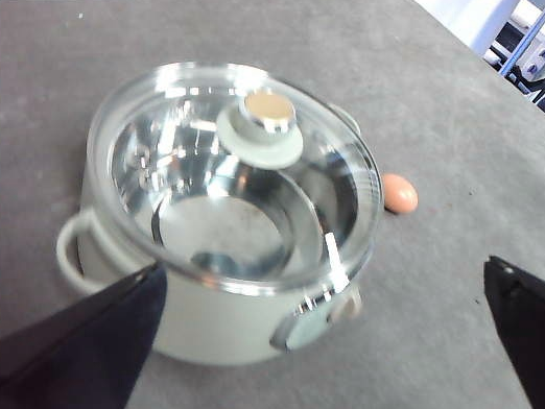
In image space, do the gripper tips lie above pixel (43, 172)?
No.
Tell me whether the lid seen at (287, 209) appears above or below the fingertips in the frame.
In the frame, the lid seen at (287, 209) is above the fingertips.
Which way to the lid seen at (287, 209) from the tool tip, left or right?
Left.
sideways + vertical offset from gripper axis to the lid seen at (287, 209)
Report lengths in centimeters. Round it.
Shift 4cm left and 13cm down.
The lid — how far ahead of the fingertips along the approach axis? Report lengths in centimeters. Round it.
Estimated 34cm.
